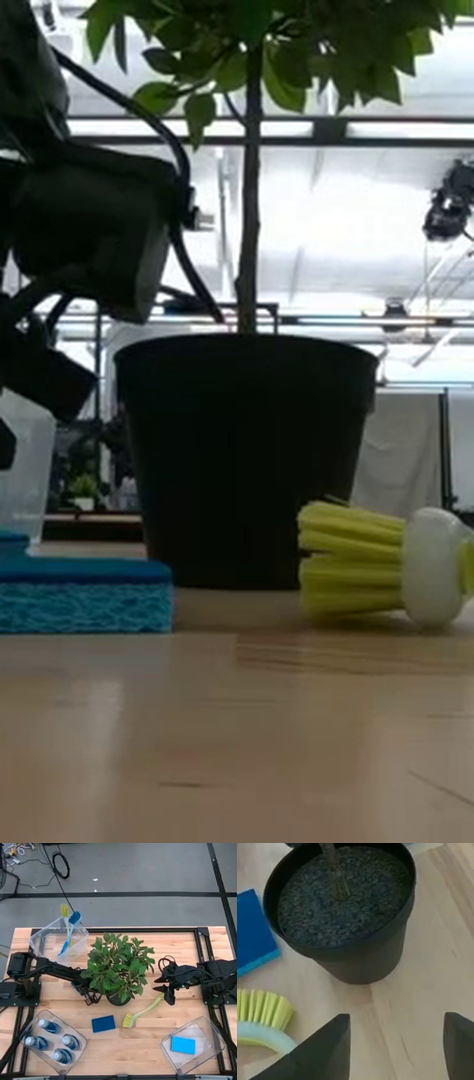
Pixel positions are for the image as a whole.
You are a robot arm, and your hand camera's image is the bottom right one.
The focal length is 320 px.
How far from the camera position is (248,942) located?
0.352m

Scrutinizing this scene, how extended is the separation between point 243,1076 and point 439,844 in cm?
32.9

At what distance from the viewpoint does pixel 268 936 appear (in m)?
0.350

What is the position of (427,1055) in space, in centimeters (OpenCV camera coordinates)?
(6.0, 7.9, 26.1)

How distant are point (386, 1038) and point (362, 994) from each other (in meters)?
0.049

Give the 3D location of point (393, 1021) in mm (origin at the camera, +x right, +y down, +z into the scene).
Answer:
(35, 54, 283)

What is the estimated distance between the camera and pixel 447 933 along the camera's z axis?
0.315 meters

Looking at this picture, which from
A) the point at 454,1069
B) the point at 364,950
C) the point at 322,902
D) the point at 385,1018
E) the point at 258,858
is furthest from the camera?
the point at 258,858

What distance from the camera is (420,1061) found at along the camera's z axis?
0.260m

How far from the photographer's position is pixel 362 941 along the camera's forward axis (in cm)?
22.1

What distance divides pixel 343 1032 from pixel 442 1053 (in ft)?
0.644

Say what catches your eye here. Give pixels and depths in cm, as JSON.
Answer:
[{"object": "plant pot", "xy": [342, 910], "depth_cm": 25.2}]

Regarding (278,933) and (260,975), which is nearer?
(278,933)

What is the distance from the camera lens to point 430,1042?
26.6cm

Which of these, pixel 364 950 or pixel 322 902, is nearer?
pixel 364 950

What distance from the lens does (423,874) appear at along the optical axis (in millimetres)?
360

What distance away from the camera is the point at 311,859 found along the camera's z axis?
0.287m

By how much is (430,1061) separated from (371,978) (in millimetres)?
90
